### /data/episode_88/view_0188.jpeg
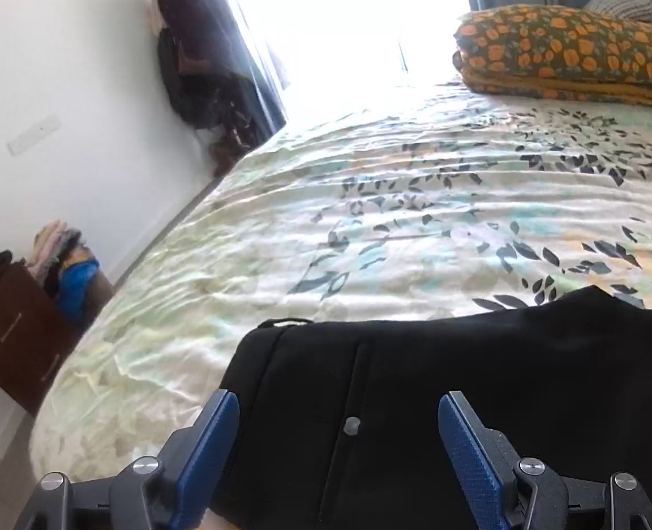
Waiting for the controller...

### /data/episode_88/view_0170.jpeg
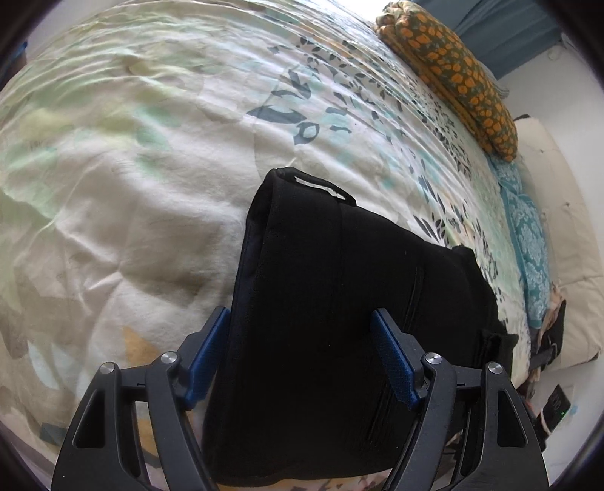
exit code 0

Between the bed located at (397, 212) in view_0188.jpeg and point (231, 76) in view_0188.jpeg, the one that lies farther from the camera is point (231, 76) in view_0188.jpeg.
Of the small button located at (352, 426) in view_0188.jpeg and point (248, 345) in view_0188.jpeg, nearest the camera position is the small button located at (352, 426) in view_0188.jpeg.
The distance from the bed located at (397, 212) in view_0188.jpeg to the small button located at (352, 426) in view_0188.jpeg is 0.326 meters.
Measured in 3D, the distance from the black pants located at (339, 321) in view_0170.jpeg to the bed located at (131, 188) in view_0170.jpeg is 0.139 meters.
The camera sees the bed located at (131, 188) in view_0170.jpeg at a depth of 0.110 meters.
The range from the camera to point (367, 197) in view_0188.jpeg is 0.522 meters.
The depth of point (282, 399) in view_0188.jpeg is 0.217 meters.
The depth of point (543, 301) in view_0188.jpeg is 0.268 meters.
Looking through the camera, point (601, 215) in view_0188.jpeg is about 0.341 meters away.
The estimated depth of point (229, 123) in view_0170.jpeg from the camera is 0.160 meters.
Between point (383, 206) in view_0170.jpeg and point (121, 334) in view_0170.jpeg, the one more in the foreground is point (121, 334) in view_0170.jpeg.
